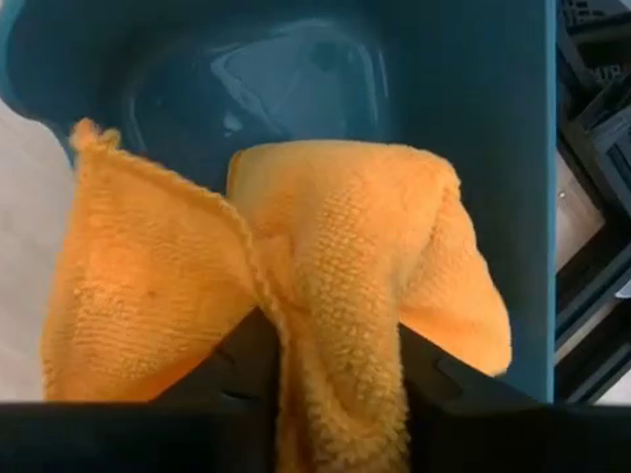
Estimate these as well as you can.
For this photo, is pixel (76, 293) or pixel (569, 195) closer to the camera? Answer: Pixel (76, 293) sits closer.
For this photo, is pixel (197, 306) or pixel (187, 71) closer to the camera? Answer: Pixel (197, 306) sits closer.
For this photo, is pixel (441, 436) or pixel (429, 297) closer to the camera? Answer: Pixel (441, 436) sits closer.
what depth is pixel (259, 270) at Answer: 3.3 in, roughly.
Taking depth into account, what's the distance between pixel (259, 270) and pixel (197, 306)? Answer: 0.7 in or so.
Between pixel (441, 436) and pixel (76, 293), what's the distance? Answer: Just about 3.0 in.
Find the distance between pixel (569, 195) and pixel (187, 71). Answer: They're about 8.1 in apart.
